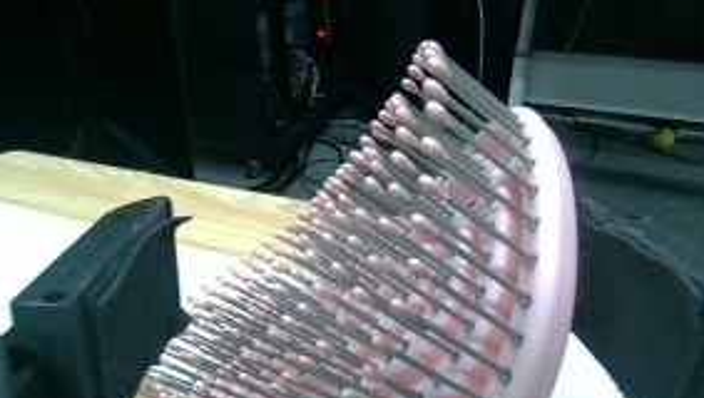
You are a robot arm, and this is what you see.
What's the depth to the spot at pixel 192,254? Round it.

1 ft

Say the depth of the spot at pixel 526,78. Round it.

5 ft

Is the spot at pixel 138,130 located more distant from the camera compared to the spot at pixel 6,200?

Yes

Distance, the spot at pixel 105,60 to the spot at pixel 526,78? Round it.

4 ft

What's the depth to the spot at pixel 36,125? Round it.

4 ft

